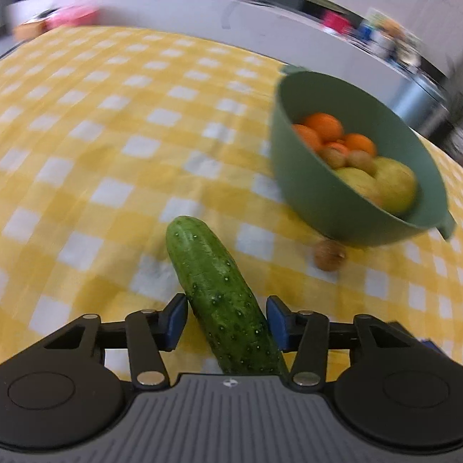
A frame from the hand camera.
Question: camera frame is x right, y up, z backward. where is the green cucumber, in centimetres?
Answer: (-0.8, -2.7, -14.0)

